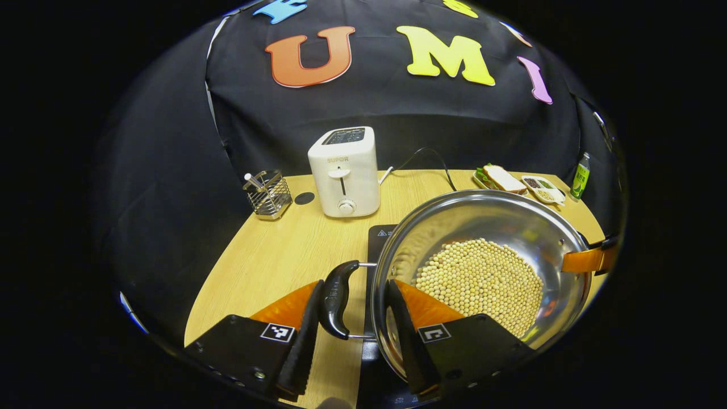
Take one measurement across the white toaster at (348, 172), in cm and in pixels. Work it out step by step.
Physical size ≈ 11.2 cm
Edges: (313, 176), (377, 169)
Size in pixels = √((377 - 313)² + (176 - 169)²) = 64 px
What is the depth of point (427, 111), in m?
0.481
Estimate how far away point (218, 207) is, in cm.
50.7
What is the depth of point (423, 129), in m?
0.518
